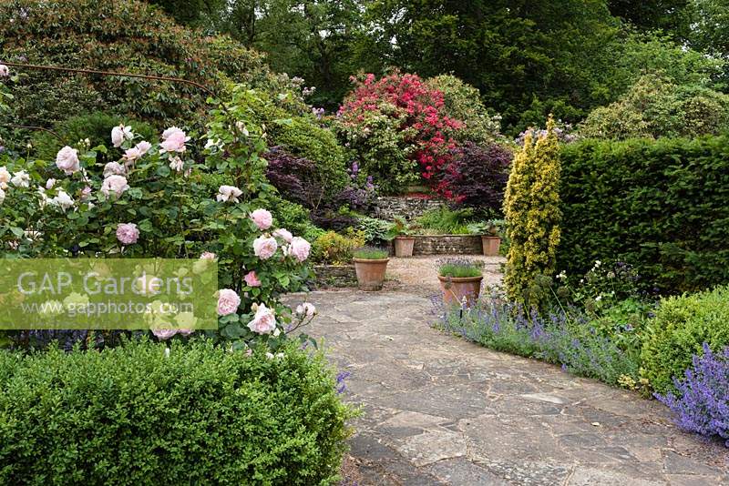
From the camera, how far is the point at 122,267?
9.04ft

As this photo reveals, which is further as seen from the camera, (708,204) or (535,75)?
(535,75)

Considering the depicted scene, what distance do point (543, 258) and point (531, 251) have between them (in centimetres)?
14

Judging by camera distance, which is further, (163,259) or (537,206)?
(537,206)

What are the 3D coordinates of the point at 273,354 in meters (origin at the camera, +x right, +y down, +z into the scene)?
(-0.41, 0.50, 2.59)

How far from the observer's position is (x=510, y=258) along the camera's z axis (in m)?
6.12

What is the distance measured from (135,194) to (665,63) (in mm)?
20126

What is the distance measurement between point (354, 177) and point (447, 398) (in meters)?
9.66

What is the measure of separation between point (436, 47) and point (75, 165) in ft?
63.6

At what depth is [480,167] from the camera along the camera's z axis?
12.9 meters

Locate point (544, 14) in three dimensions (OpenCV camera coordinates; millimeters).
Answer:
(6601, -8406, 21234)

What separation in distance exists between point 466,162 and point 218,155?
34.6ft

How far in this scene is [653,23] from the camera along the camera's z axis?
24359mm

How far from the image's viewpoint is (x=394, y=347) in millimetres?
5406

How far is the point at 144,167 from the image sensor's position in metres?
2.78

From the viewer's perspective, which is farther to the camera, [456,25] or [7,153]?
[456,25]

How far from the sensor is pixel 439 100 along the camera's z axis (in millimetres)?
15406

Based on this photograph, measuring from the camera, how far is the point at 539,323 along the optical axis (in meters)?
5.64

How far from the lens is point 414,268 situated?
10.5 meters

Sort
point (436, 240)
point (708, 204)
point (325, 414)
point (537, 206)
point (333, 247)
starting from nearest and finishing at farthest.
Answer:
point (325, 414) → point (708, 204) → point (537, 206) → point (333, 247) → point (436, 240)

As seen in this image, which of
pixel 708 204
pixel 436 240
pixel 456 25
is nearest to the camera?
pixel 708 204

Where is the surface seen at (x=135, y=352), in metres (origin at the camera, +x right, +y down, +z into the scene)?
(-0.91, 0.44, 2.31)

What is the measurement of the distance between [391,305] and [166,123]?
5188 mm
